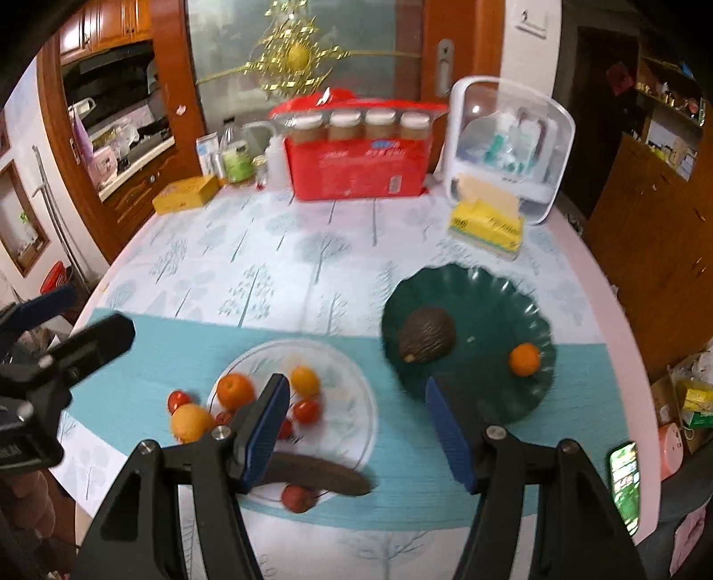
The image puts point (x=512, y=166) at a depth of 41.8 cm.
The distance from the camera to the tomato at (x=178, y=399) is 25.5 cm.
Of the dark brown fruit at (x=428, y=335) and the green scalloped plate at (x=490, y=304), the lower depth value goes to the dark brown fruit.
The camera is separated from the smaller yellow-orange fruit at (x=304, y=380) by 27.8 cm.
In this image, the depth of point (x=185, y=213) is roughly 56.3 cm.
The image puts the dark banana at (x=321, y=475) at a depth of 21.3 cm.
